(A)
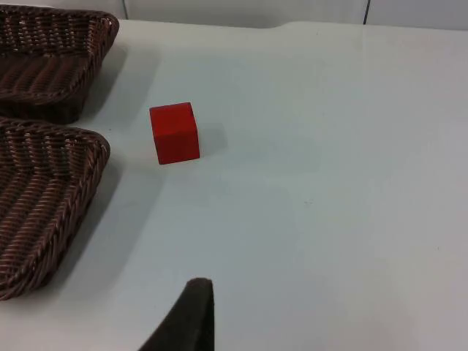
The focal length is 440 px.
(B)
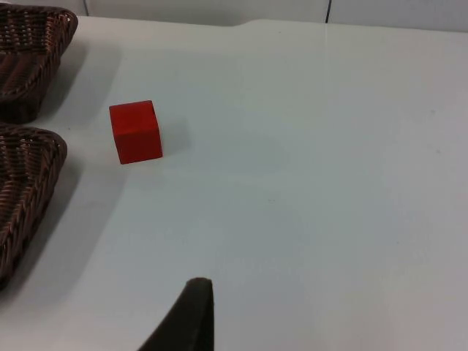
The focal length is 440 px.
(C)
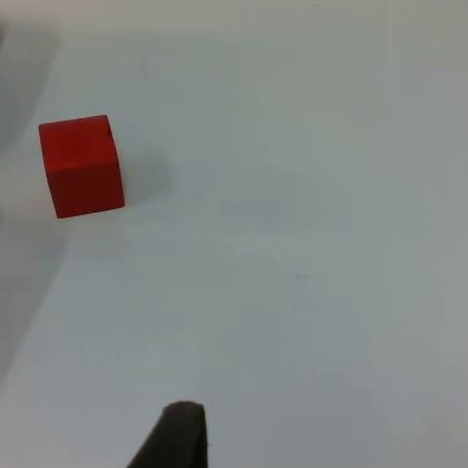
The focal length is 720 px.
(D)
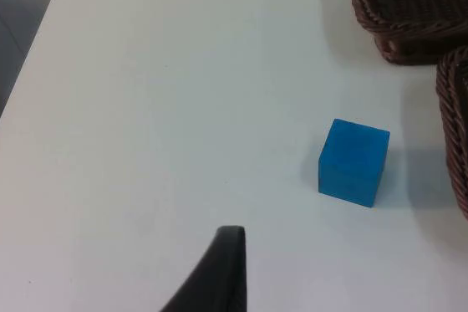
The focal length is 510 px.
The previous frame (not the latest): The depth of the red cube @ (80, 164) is 48.7 cm.
